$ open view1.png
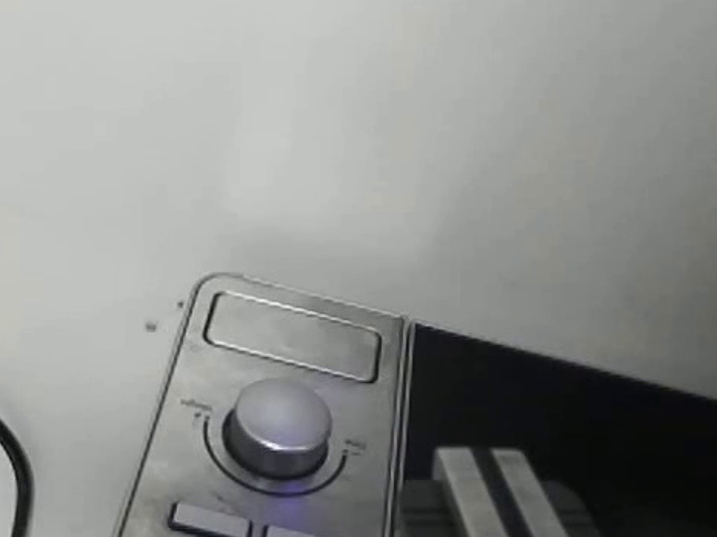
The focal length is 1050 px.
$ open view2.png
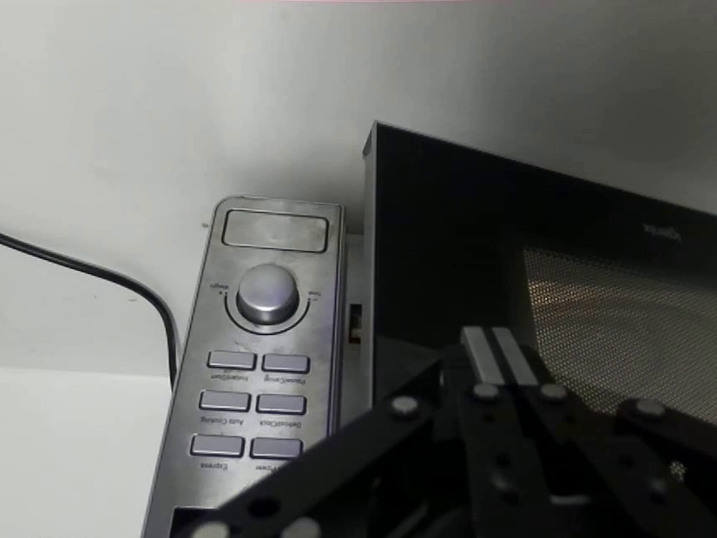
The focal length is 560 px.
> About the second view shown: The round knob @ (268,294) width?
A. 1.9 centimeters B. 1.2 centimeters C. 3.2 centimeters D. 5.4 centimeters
C
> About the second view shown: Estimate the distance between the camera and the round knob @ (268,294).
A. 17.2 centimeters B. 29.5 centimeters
B
